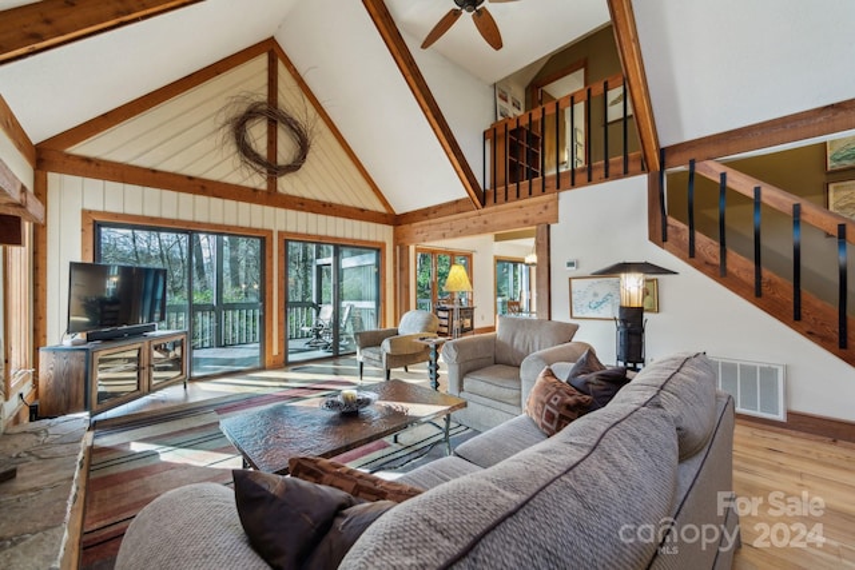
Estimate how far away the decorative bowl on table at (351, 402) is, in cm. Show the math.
Endpoints: (323, 402), (372, 402)
Physical size ≈ 31.4 cm
Size in pixels = 372 - 323 = 49 px
Focal length ≈ 360 px
Depth = focal length × physical size / size in pixels = 360 × 31.4 / 49 = 230.7 cm
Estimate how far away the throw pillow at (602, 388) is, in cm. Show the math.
Endpoints: (574, 388), (626, 369)
Physical size ≈ 26.7 cm
Size in pixels = √((626 - 574)² + (388 - 369)²) = 55 px
Depth = focal length × physical size / size in pixels = 360 × 26.7 / 55 = 174.8 cm
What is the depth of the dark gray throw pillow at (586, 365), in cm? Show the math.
Endpoints: (565, 381), (605, 366)
Physical size ≈ 23.7 cm
Size in pixels = √((605 - 565)² + (381 - 366)²) = 43 px
Depth = focal length × physical size / size in pixels = 360 × 23.7 / 43 = 198.4 cm
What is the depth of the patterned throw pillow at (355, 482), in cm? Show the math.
Endpoints: (289, 460), (408, 499)
Physical size ≈ 32.8 cm
Size in pixels = √((408 - 289)² + (499 - 460)²) = 125 px
Depth = focal length × physical size / size in pixels = 360 × 32.8 / 125 = 94.5 cm
